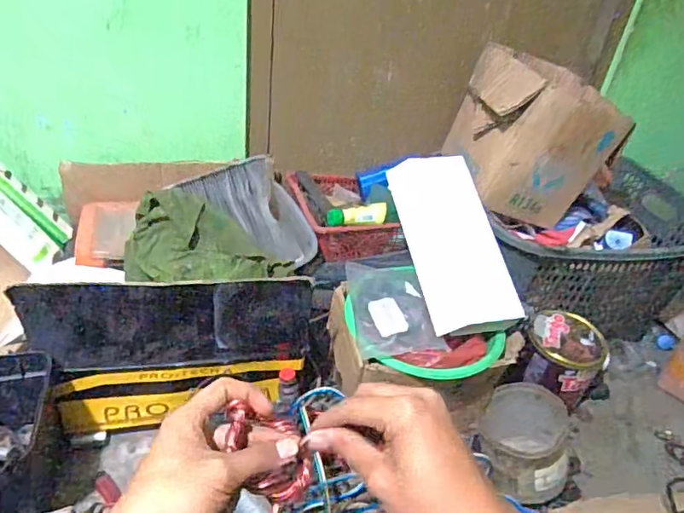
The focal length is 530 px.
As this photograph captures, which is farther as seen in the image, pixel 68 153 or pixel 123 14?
pixel 68 153

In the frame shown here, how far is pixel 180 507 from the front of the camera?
32.5 cm

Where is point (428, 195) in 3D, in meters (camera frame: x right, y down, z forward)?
(0.155, -0.109, 0.947)

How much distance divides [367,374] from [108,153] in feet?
2.09

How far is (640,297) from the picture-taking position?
1136mm

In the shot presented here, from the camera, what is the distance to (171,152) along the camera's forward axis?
40.93 inches

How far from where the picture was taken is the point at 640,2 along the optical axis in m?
1.07

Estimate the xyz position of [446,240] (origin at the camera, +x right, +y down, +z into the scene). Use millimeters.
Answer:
(182, -27, 922)

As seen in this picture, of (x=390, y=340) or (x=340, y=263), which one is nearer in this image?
(x=390, y=340)

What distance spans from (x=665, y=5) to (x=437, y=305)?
0.76 metres

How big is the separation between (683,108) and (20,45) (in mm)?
1236

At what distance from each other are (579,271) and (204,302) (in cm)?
68.6

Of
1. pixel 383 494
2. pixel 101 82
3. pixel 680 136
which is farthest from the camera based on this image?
pixel 680 136

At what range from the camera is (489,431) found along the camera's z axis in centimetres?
88.2

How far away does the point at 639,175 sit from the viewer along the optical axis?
1149 mm

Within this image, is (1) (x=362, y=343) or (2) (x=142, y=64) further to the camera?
(2) (x=142, y=64)

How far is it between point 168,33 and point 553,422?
93.0 cm

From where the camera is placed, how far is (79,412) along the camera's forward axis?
2.826 ft

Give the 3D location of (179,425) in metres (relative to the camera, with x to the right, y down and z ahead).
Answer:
(-0.113, 0.117, 0.367)

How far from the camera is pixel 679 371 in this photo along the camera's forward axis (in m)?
1.02

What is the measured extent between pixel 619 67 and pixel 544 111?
0.40m

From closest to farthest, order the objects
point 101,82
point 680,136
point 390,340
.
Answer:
point 390,340, point 101,82, point 680,136

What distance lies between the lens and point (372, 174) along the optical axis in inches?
42.74
